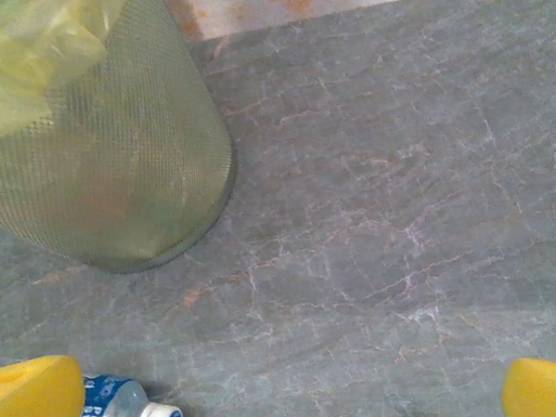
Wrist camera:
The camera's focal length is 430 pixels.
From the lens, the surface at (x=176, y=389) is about 0.36 m away.
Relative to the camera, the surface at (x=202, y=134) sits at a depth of 0.37 m.
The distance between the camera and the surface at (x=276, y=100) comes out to 0.48 m.
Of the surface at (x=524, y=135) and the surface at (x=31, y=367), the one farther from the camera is the surface at (x=524, y=135).
